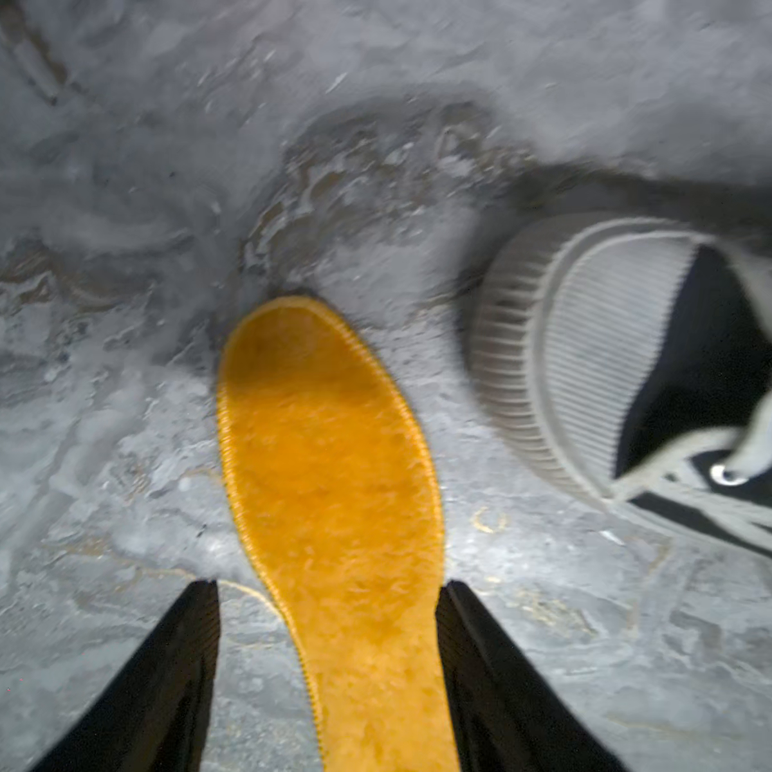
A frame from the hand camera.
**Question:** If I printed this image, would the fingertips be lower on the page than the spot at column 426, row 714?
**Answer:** No.

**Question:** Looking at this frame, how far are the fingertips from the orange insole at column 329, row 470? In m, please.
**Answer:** 0.068m.

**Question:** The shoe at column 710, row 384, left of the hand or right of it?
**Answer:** Right.

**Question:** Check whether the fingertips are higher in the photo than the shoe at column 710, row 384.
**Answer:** No.

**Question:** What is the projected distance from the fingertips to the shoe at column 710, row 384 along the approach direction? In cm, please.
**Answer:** 4.8cm.

